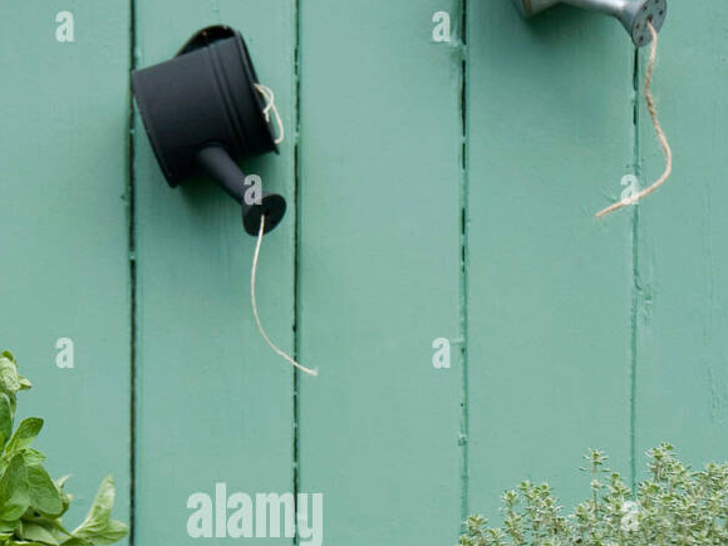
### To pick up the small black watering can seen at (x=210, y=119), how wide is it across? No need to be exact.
6 cm

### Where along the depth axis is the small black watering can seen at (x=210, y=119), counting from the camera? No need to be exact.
109 cm

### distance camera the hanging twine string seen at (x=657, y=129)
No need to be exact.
113 cm

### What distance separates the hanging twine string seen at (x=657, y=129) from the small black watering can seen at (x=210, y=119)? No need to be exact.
25 cm

